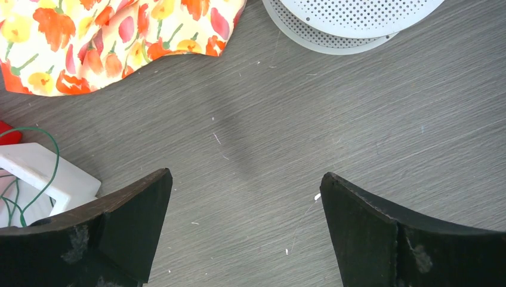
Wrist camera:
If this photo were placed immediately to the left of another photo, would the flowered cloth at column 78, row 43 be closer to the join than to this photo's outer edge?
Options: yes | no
no
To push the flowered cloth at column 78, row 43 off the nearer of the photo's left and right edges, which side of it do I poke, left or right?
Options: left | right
right
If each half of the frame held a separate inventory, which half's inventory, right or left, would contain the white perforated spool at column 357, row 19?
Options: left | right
right
